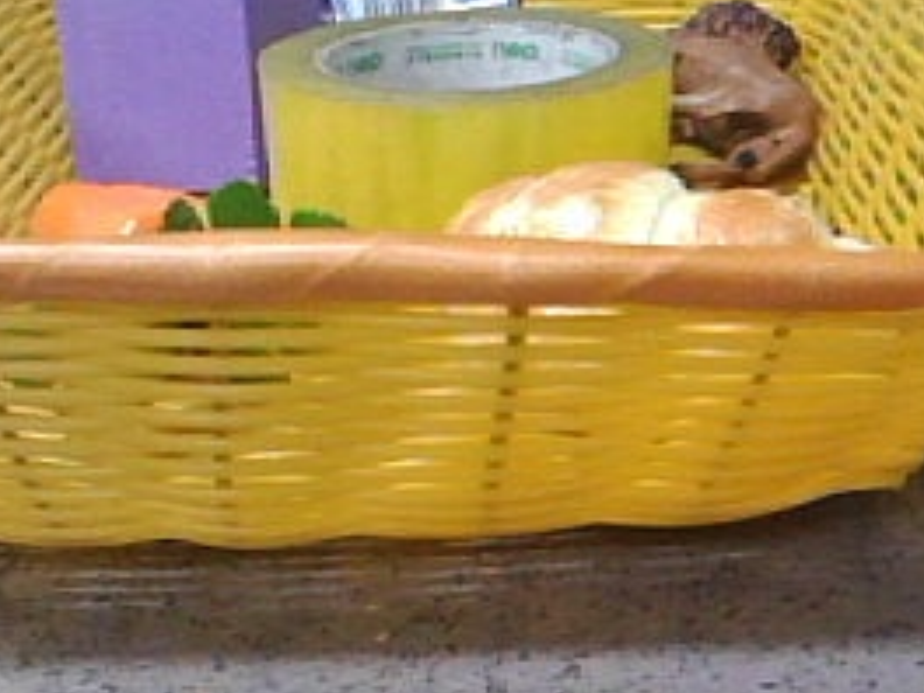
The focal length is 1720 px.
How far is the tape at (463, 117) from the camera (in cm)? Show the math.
Actual size ≈ 10.4 cm
Edges: (266, 140), (669, 95)
Apparent size = √((669 - 266)² + (140 - 95)²) = 406 px
Distance = focal length · actual size / apparent size = 1720 · 10.4 / 406 = 44.1 cm
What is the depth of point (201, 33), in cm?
49.1
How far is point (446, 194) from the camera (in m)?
0.42
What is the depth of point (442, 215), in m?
0.42
